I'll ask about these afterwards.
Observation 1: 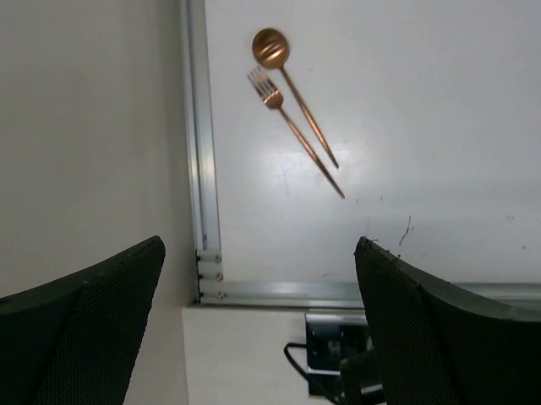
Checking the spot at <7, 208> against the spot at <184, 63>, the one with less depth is the spot at <7, 208>.
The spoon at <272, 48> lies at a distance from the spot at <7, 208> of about 35.6 cm.
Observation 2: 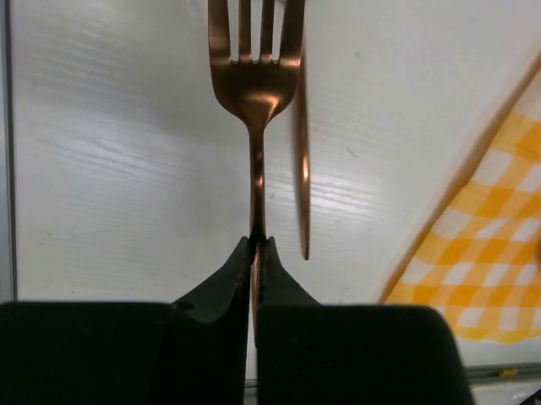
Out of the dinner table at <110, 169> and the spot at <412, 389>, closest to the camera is the spot at <412, 389>.
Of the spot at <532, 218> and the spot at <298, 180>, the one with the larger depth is the spot at <532, 218>.
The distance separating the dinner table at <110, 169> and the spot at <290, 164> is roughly 9.9 cm.
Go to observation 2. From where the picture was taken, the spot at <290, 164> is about 19.8 cm away.
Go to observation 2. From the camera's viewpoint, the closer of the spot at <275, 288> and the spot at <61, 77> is the spot at <275, 288>.
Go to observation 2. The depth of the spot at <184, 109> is 16.5 cm.
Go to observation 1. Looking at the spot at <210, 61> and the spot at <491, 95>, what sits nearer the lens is the spot at <491, 95>.
